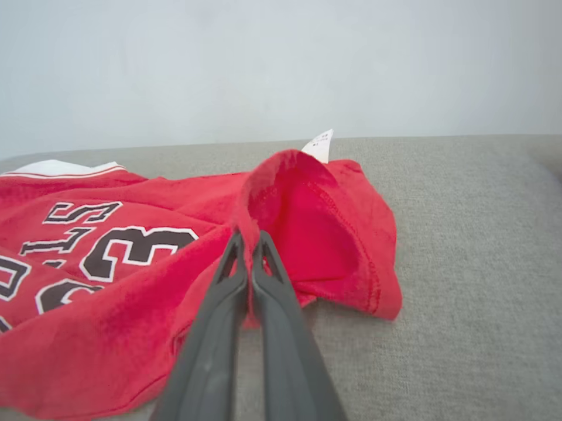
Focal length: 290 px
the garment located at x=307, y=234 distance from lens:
168 millimetres
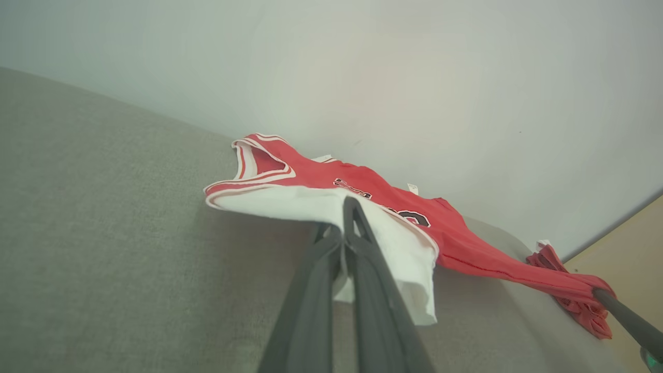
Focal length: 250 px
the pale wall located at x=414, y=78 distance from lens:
504 millimetres
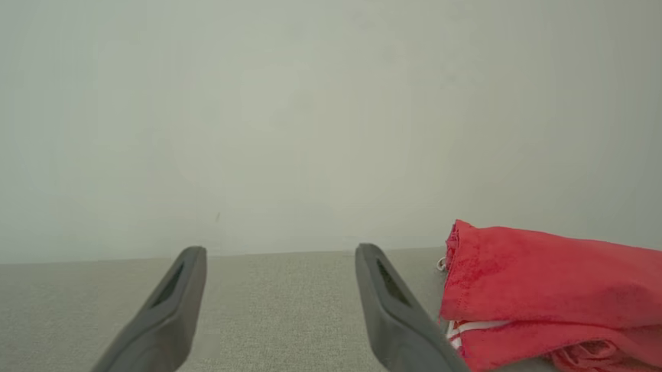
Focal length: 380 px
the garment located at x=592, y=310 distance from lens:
256 millimetres
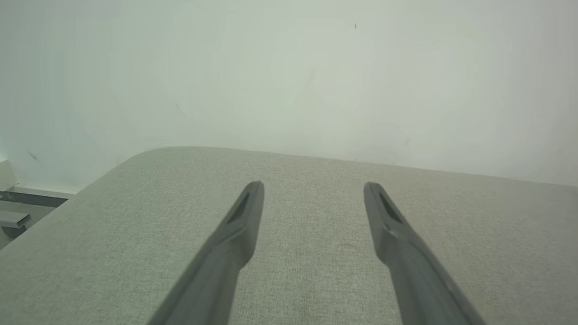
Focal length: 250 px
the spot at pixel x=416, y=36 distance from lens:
551 millimetres
